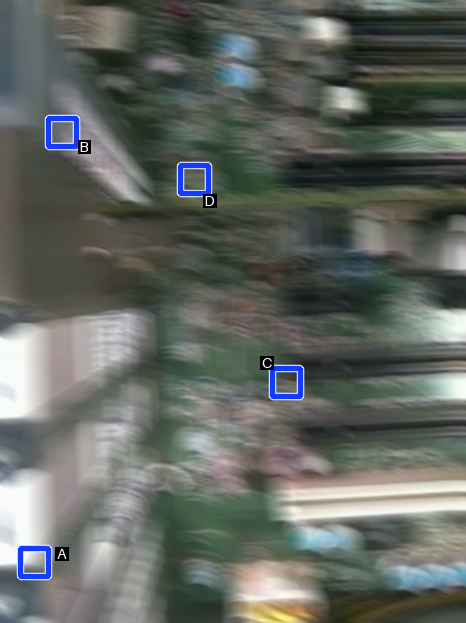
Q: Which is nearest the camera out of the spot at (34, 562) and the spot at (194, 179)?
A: spot at (34, 562)
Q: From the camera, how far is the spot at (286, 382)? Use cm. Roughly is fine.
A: 19
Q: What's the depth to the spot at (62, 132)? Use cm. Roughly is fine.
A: 10
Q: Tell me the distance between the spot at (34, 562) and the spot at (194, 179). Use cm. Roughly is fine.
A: 13
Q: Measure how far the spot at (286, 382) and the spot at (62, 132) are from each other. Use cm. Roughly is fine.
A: 12
